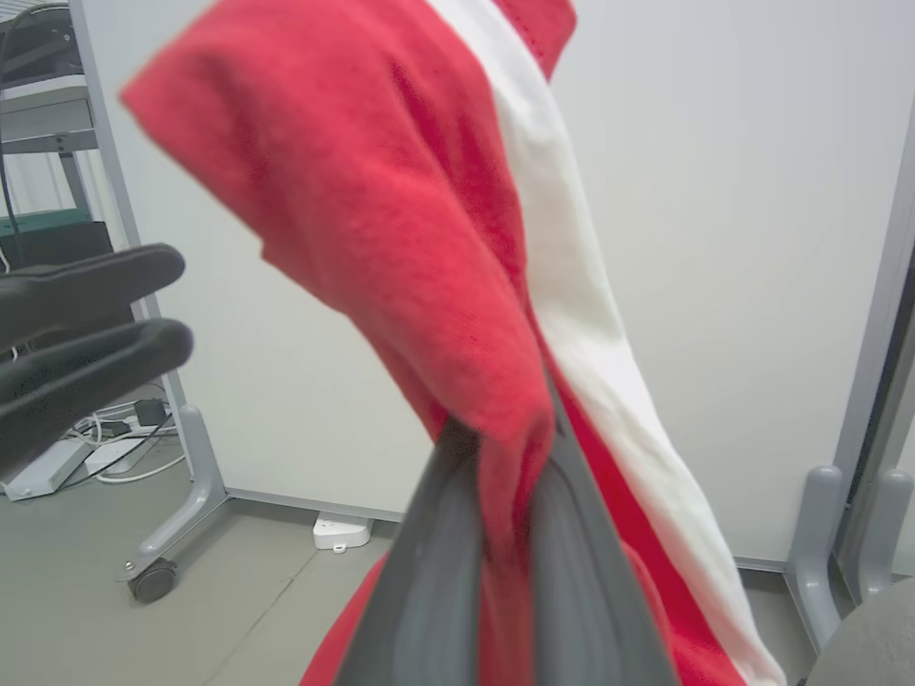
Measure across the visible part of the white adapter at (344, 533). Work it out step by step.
True size ≈ 9.8 cm
Endpoints: (313, 530), (369, 537)
Size in the image = √((369 - 313)² + (537 - 530)²) = 56 px
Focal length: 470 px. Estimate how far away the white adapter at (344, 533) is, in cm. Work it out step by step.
Depth = focal length × true size / size in the image = 470 × 9.8 / 56 = 82.2 cm
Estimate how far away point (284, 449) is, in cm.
76.7
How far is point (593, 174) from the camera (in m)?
0.510
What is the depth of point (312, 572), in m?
0.751
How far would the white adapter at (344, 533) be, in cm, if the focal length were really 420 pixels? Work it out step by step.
Depth = focal length × true size / size in the image = 420 × 9.8 / 56 = 73.5 cm
